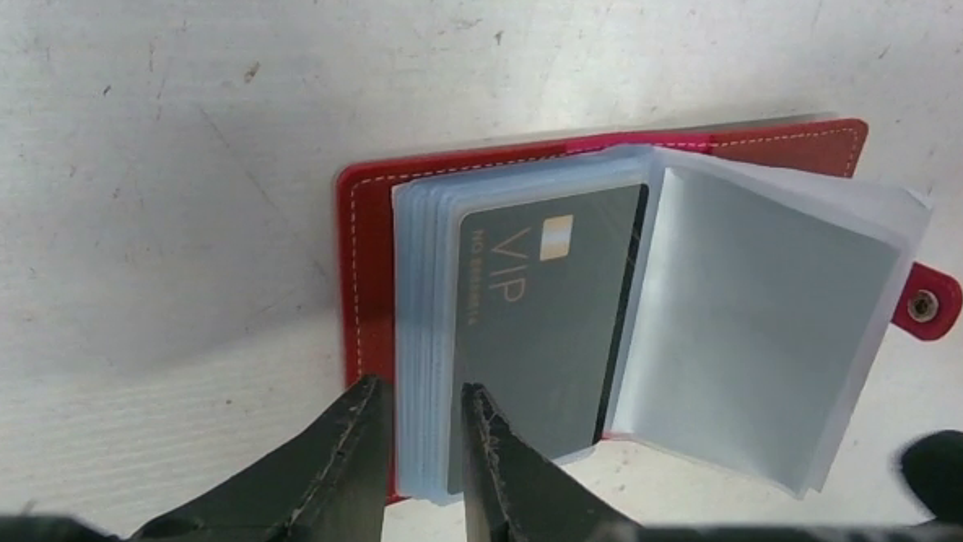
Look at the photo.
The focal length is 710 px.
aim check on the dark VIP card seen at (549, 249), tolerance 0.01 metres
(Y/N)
N
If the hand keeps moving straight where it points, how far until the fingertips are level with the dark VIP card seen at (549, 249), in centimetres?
Around 3.9 centimetres to go.
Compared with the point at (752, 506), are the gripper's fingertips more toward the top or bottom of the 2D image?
The gripper's fingertips are closer to the top edge than the point at (752, 506).
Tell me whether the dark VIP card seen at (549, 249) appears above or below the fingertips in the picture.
In the picture, the dark VIP card seen at (549, 249) is above the fingertips.
